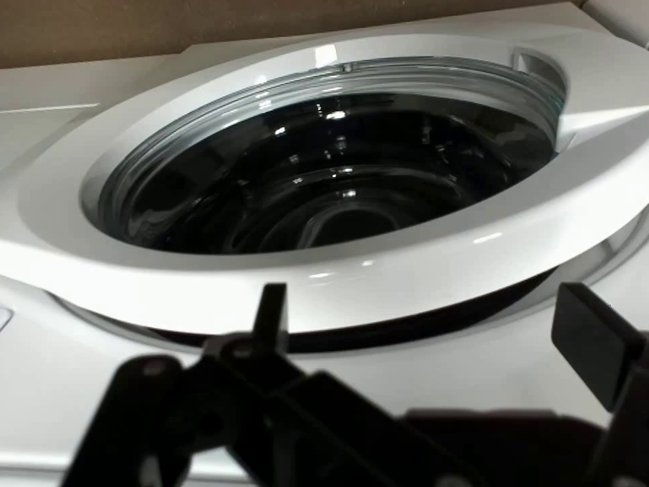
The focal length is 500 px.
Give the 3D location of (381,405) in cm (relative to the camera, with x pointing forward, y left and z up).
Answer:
(24.0, -2.8, -7.8)

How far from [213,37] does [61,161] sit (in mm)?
623

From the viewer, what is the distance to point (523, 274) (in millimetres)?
258

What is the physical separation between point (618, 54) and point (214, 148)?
37.6 cm

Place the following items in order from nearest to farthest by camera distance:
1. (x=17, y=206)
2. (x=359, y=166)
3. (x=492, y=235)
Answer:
(x=492, y=235) → (x=17, y=206) → (x=359, y=166)

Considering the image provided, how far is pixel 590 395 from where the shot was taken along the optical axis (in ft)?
0.758

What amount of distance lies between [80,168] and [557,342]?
391mm

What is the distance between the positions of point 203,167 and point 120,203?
0.339 feet

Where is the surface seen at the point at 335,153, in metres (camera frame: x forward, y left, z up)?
(0.571, -0.013, 0.104)

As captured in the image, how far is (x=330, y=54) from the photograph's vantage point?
1.849 ft

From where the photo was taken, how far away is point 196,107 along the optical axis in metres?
0.528

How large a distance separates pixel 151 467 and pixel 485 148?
0.479 metres

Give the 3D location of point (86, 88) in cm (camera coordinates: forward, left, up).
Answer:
(80.6, 38.6, 25.0)

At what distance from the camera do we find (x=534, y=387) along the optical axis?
23.7cm

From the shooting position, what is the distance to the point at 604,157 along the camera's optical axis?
0.285m

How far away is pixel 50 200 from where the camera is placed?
1.217 ft

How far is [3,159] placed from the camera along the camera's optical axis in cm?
61.4

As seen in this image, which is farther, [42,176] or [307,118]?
[307,118]

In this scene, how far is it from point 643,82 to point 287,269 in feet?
0.952

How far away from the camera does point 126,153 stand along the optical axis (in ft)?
1.519

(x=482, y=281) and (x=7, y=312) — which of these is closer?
(x=482, y=281)

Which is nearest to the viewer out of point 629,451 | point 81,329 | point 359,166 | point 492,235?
point 629,451

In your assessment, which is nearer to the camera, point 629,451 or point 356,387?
point 629,451
